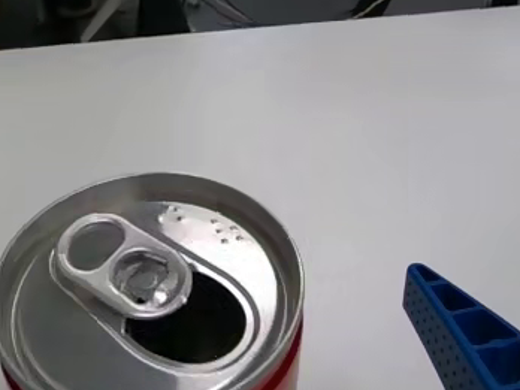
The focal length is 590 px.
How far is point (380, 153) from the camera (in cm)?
28.8
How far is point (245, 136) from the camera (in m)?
0.306
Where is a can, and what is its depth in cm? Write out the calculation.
Position in the image: (154, 365)
Opposite edges: (9, 384), (295, 384)
Size in the image = 295 - 9 = 286 px
True size ~ 4.4 cm
Distance = focal length * true size / size in the image = 590 * 4.4 / 286 = 9.1 cm
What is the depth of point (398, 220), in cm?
24.7
